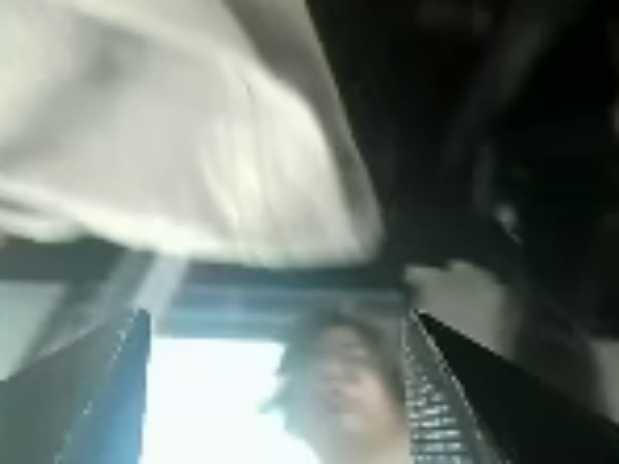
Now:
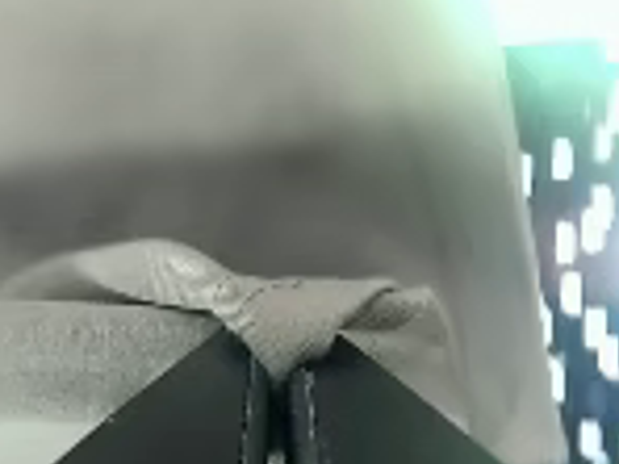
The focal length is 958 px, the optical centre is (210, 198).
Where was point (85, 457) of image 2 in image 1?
on the gripper
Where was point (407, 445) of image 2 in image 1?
on the gripper
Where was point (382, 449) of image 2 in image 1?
on the gripper
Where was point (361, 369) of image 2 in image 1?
on the gripper
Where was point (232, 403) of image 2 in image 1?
on the gripper
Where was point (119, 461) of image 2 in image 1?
on the gripper
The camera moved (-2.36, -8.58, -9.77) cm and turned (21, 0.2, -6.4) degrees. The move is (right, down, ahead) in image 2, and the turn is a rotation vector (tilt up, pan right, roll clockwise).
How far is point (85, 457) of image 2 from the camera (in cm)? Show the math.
In image 1: it moves with the camera, so can't triangulate
Depth by eye ≈ 10.6 cm
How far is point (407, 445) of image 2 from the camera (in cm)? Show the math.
In image 1: it moves with the camera, so can't triangulate
Depth by eye ≈ 11.0 cm
